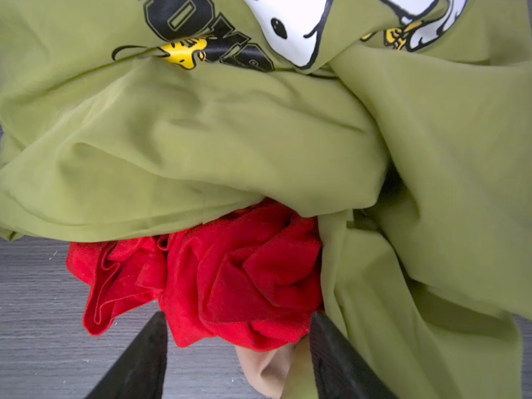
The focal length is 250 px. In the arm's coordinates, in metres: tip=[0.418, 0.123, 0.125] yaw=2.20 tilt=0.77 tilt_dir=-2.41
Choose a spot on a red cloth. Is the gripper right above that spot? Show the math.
Red cloth: pixel (227, 276)
Going straight down, the gripper lands at: (244, 309)
Gap right in the picture ≈ -0.009 m
Gap up in the picture ≈ 0.014 m
Picture right, in the arm's axes = (cos(yaw), sin(yaw)) = (cos(2.20), sin(2.20)) = (-0.589, 0.808)
Picture up, in the arm's axes = (-sin(yaw), cos(yaw)) = (-0.808, -0.589)
Move = gap right × picture right + gap up × picture up = -0.009 × (-0.589, 0.808) + 0.014 × (-0.808, -0.589) = (-0.006, -0.016) m
Target = tip + move = (0.418, 0.123) + (-0.006, -0.016) = (0.412, 0.107) m
Distance to move = √((-0.006)² + (-0.016)²) = 0.017 m
Lined up (within 0.02 m)? 0.017 < 0.02, so yes
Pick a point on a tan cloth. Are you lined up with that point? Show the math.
Tan cloth: pixel (267, 370)
Going straight down, the gripper lands at: (244, 309)
Gap right in the picture ≈ 0.010 m
Gap up in the picture ≈ -0.037 m
Picture right, in the arm's axes = (cos(yaw), sin(yaw)) = (cos(2.20), sin(2.20)) = (-0.589, 0.808)
Picture up, in the arm's axes = (-sin(yaw), cos(yaw)) = (-0.808, -0.589)
Move = gap right × picture right + gap up × picture up = 0.010 × (-0.589, 0.808) + (-0.037) × (-0.808, -0.589) = (0.024, 0.030) m
Target = tip + move = (0.418, 0.123) + (0.024, 0.030) = (0.442, 0.153) m
Distance to move = √(0.024² + 0.030²) = 0.038 m
Lined up (within 0.02 m)? 0.038 ≥ 0.02, so no
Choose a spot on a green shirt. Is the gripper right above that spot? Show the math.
Green shirt: pixel (209, 142)
Going straight down, the gripper lands at: (244, 309)
Gap right in the picture ≈ -0.017 m
Gap up in the picture ≈ 0.075 m
Picture right, in the arm's axes = (cos(yaw), sin(yaw)) = (cos(2.20), sin(2.20)) = (-0.589, 0.808)
Picture up, in the arm's axes = (-sin(yaw), cos(yaw)) = (-0.808, -0.589)
Move = gap right × picture right + gap up × picture up = -0.017 × (-0.589, 0.808) + 0.075 × (-0.808, -0.589) = (-0.051, -0.058) m
Target = tip + move = (0.418, 0.123) + (-0.051, -0.058) = (0.367, 0.065) m
Distance to move = √((-0.051)² + (-0.058)²) = 0.077 m
Lined up (within 0.02 m)? 0.077 ≥ 0.02, so no
